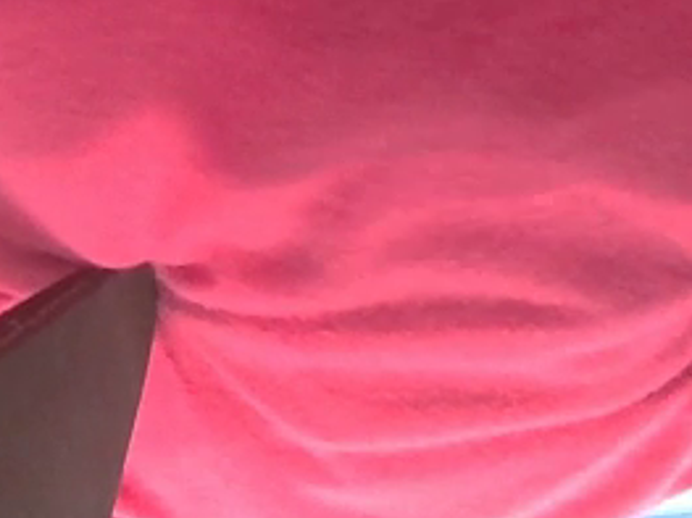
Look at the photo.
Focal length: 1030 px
From where the camera stands, is point x=527, y=514 or point x=669, y=243 closer? Reply in plain English.
That's point x=669, y=243.
What's the distance from my viewpoint to point x=159, y=251? Reply in plain English.
Roughly 5.3 inches from the viewpoint.
What's the distance from my viewpoint to point x=485, y=253? Reply in plain English.
That's 5.0 inches.
distance from camera to point x=424, y=379? Reply in plain English.
About 5.7 inches.
